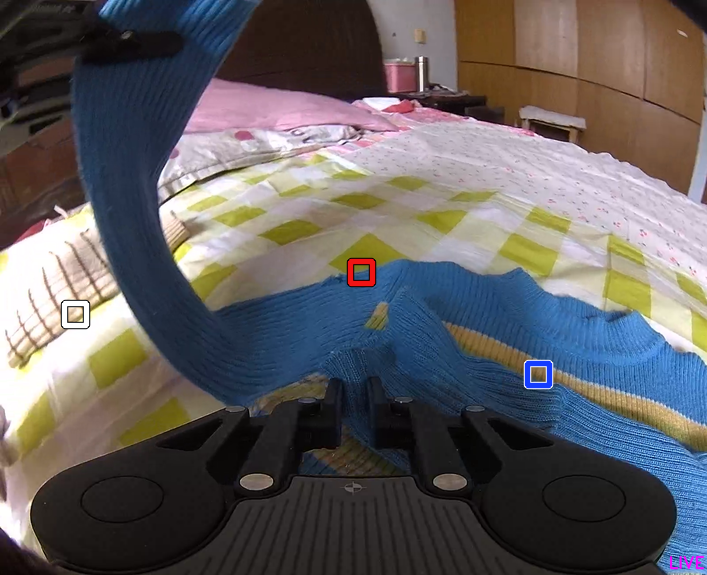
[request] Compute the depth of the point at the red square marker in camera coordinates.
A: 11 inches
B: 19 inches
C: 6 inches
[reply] A
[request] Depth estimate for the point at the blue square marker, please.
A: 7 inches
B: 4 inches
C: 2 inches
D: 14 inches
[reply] A
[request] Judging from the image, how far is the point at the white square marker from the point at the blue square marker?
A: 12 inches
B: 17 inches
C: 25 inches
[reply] B
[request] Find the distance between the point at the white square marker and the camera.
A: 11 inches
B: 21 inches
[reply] A
